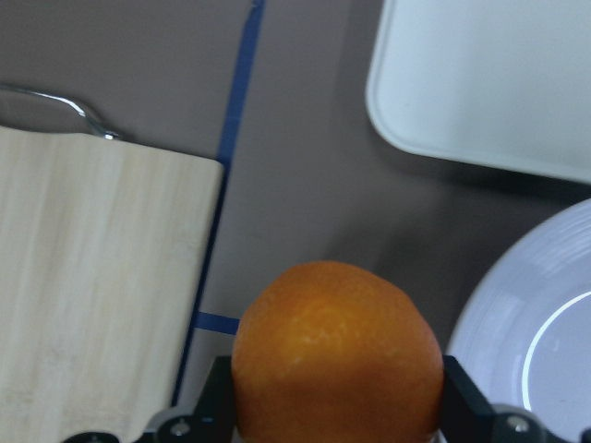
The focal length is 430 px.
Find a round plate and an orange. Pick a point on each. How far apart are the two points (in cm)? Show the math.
Round plate: pixel (522, 334), depth: about 24.8 cm
Orange: pixel (337, 364), depth: about 12.4 cm
Gap across the image: about 12.1 cm
Depth gap = 24.8 - 12.4 = 12.4 cm
Straight-line distance = sqrt(gap across the image^2 + depth gap^2) = sqrt(12.1^2 + 12.4^2) = 17.3 cm
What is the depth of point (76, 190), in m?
0.238
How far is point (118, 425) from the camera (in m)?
0.247
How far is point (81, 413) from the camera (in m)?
0.244
